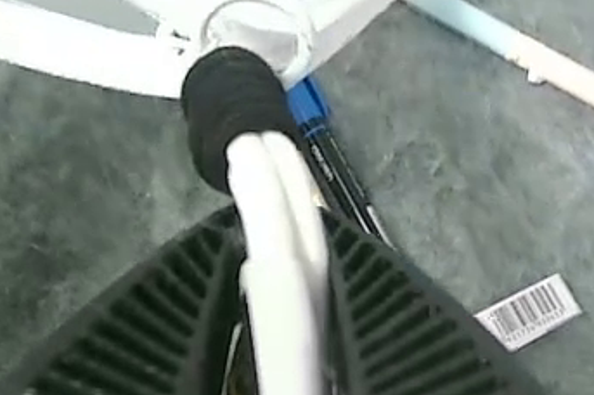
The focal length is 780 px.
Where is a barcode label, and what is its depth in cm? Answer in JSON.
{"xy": [530, 312], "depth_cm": 26.6}
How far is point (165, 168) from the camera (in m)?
0.294
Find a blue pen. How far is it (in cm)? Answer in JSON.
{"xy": [321, 134], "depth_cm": 29.8}
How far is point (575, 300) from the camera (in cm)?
28.0
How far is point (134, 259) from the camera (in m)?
0.277
